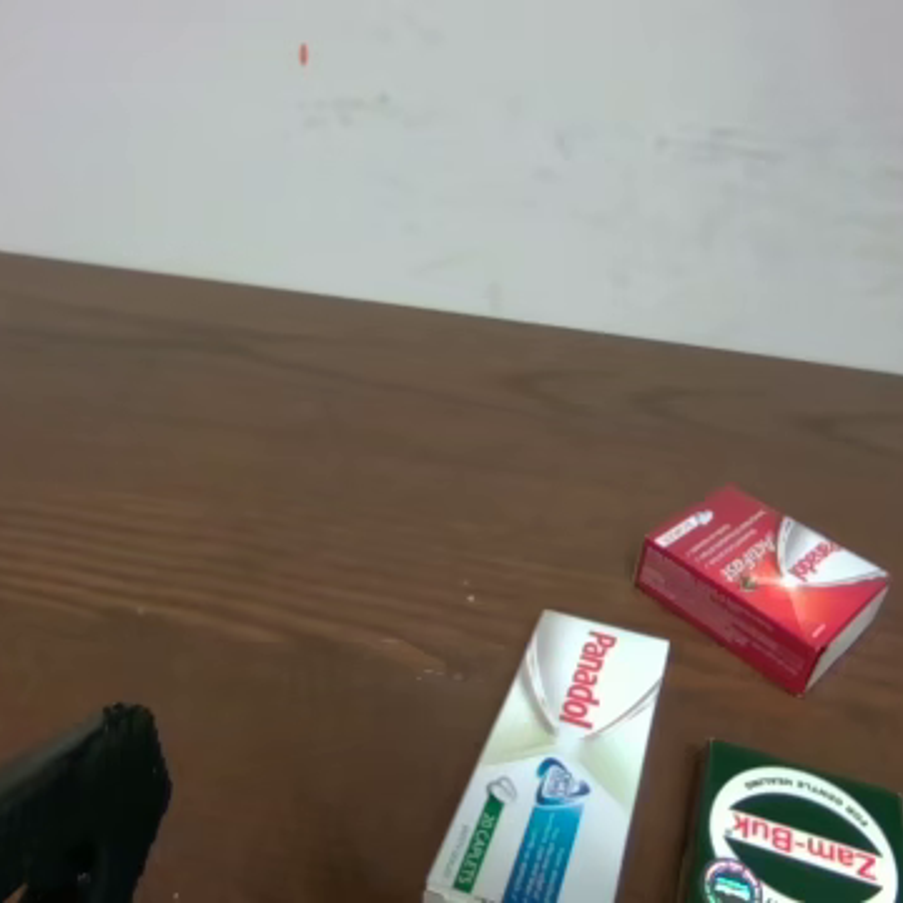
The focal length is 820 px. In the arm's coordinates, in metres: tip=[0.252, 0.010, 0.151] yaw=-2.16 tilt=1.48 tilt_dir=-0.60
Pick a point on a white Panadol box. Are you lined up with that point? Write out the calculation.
White Panadol box: at (533, 851)
Going straight down, the gripper lands: below the image
Gap right in the image ≈ 0.020 m
Gap up in the image ≈ 0.074 m
Image right, in the arm's axes = (cos(yaw), sin(yaw)) = (cos(-2.16), sin(-2.16)) = (-0.556, -0.831)
Image up, in the arm's axes = (-sin(yaw), cos(yaw)) = (0.831, -0.556)
Move = gap right × image right + gap up × image up = 0.020 × (-0.556, -0.831) + 0.074 × (0.831, -0.556) = (0.050, -0.058) m
Target = tip + move = (0.252, 0.010) + (0.050, -0.058) = (0.302, -0.048) m
Distance to move = √(0.050² + (-0.058)²) = 0.077 m
Lined up (within 0.02 m)? 0.077 ≥ 0.02, so no
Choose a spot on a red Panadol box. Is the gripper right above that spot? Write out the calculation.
Red Panadol box: at (738, 568)
Going straight down, the gripper lands: below the image
Gap right in the image ≈ 0.107 m
Gap up in the image ≈ 0.205 m
Image right, in the arm's axes = (cos(yaw), sin(yaw)) = (cos(-2.16), sin(-2.16)) = (-0.556, -0.831)
Image up, in the arm's axes = (-sin(yaw), cos(yaw)) = (0.831, -0.556)
Move = gap right × image right + gap up × image up = 0.107 × (-0.556, -0.831) + 0.205 × (0.831, -0.556) = (0.111, -0.203) m
Target = tip + move = (0.252, 0.010) + (0.111, -0.203) = (0.363, -0.193) m
Distance to move = √(0.111² + (-0.203)²) = 0.231 m
Lined up (within 0.02 m)? 0.231 ≥ 0.02, so no
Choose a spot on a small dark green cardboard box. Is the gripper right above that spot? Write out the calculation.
Small dark green cardboard box: at (801, 841)
Going straight down, the gripper lands: below the image
Gap right in the image ≈ 0.102 m
Gap up in the image ≈ 0.084 m
Image right, in the arm's axes = (cos(yaw), sin(yaw)) = (cos(-2.16), sin(-2.16)) = (-0.556, -0.831)
Image up, in the arm's axes = (-sin(yaw), cos(yaw)) = (0.831, -0.556)
Move = gap right × image right + gap up × image up = 0.102 × (-0.556, -0.831) + 0.084 × (0.831, -0.556) = (0.013, -0.131) m
Target = tip + move = (0.252, 0.010) + (0.013, -0.131) = (0.265, -0.121) m
Distance to move = √(0.013² + (-0.131)²) = 0.132 m
Lined up (within 0.02 m)? 0.132 ≥ 0.02, so no
